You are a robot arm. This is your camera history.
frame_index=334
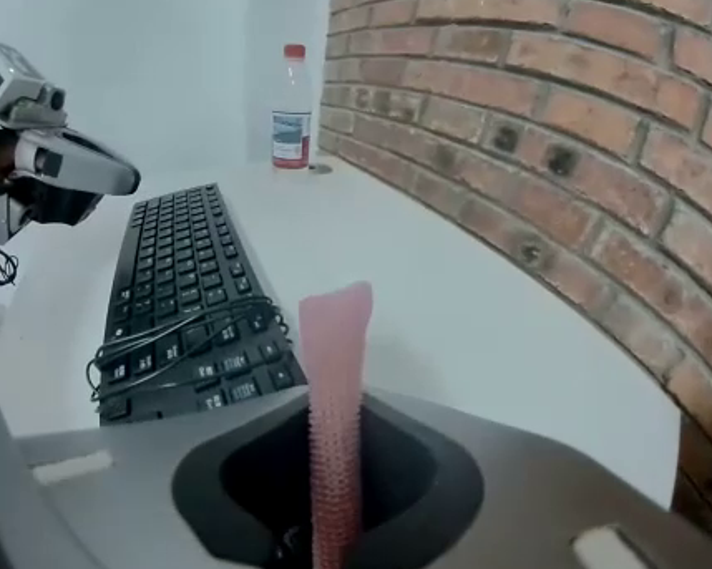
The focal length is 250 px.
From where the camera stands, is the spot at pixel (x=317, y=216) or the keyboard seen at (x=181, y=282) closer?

the keyboard seen at (x=181, y=282)

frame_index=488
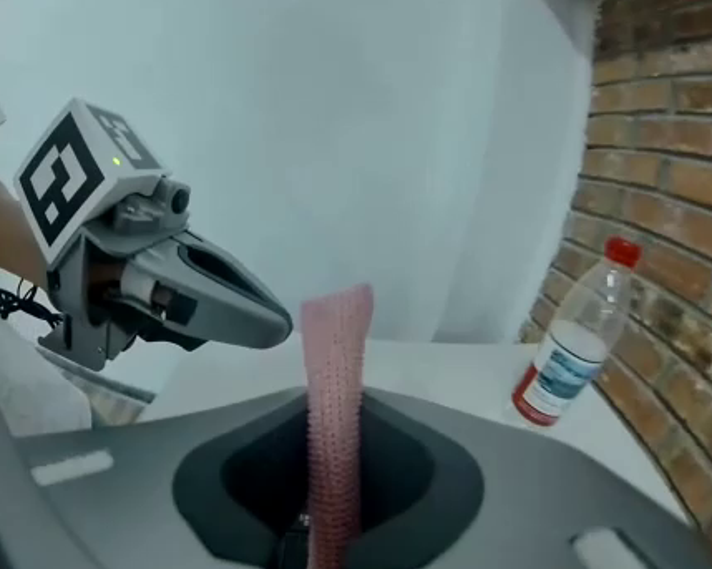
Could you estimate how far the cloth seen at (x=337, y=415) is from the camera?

7.8 cm

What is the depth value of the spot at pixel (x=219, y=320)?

13.2 cm

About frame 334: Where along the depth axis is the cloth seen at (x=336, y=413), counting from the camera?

7.7 cm

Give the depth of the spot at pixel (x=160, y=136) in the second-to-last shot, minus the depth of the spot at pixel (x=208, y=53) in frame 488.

9.1 cm

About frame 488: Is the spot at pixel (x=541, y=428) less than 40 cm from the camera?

yes

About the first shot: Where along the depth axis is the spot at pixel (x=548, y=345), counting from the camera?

21.8 cm

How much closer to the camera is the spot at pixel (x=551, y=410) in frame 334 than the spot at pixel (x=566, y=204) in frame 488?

22.0 cm

